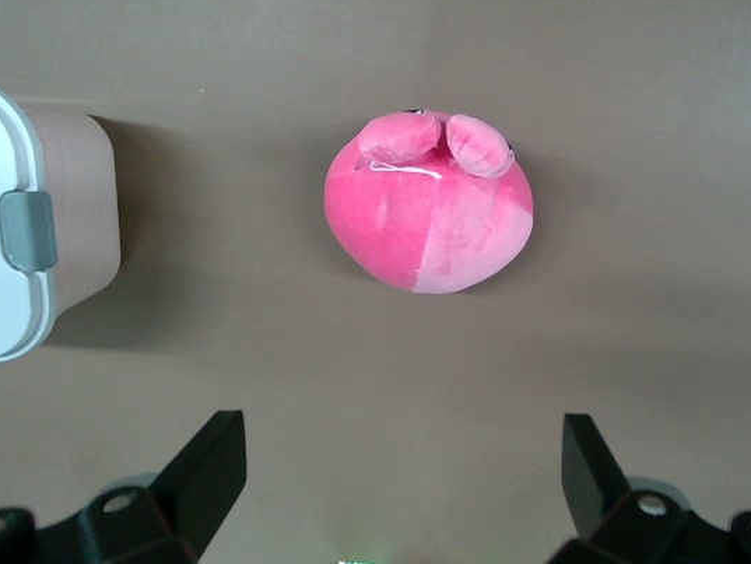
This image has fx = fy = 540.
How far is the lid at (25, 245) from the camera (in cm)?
46.0
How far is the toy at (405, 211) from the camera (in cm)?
46.4
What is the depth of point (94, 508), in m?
0.106
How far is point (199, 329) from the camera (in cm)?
60.1
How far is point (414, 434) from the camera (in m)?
0.611
